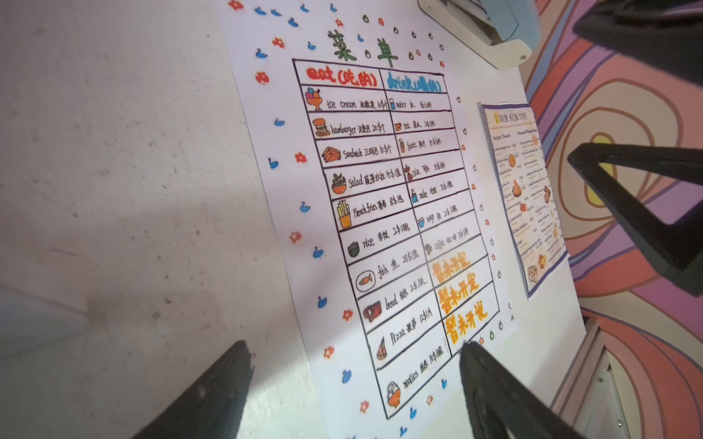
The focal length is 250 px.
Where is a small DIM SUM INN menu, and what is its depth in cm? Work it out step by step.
Position in the image: (528, 200)
Endpoints: (506, 104), (546, 275)
Size in pixels = √((546 - 506)² + (275 - 104)²) = 176 px
True size ≈ 20.3 cm
Depth = focal length × true size / size in pixels = 250 × 20.3 / 176 = 28.8 cm
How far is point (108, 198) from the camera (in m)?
0.10
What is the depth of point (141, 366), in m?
0.10
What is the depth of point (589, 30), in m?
0.11
